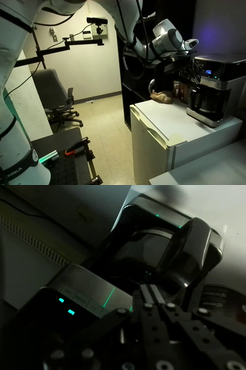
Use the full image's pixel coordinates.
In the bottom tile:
Question: Is the distance from the camera to the spot at pixel <219, 219> smaller than the distance from the camera to the spot at pixel <73, 273>?
Answer: no

Question: How far from the camera would you say the spot at pixel <208, 233> is in cm?
Answer: 23.4

Question: Quick one: depth of the spot at pixel <222, 245> in cm?
Answer: 33.4

